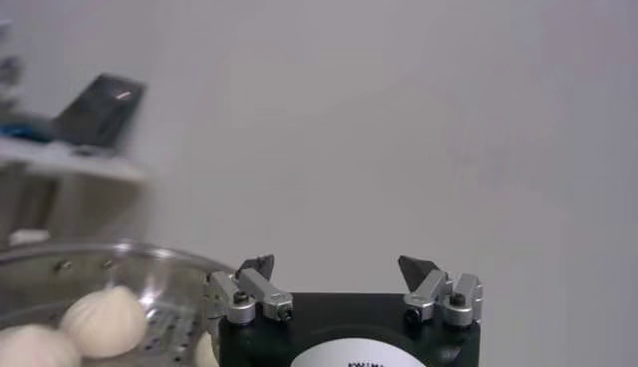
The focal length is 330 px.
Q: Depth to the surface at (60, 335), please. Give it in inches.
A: 11.1 inches
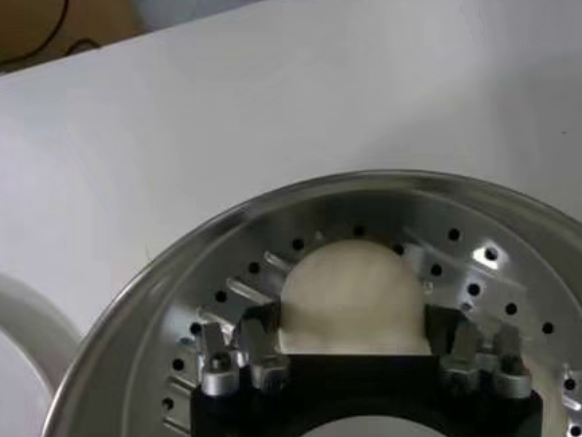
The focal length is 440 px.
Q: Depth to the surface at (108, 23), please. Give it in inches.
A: 47.5 inches
